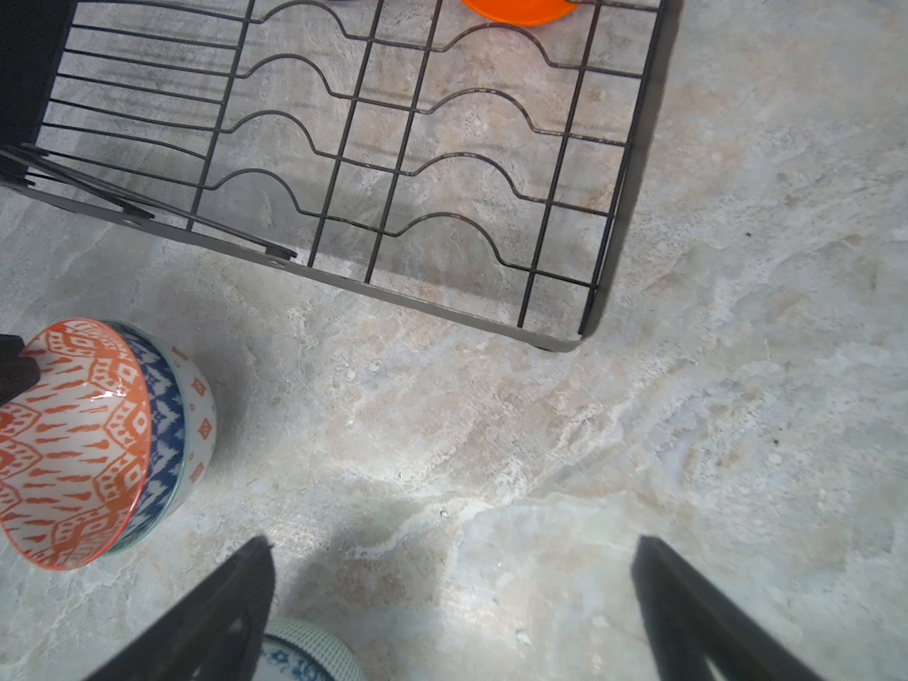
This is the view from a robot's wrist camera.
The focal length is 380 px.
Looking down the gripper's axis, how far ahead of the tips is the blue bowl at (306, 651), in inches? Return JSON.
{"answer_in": 1.4}
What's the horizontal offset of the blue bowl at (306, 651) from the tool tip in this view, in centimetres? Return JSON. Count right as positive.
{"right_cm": -7.3}
